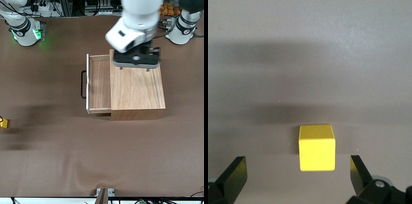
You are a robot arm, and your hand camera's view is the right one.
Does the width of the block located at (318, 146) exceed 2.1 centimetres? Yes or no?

yes

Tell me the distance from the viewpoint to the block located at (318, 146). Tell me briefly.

The block located at (318, 146) has a depth from the camera of 23.9 centimetres.

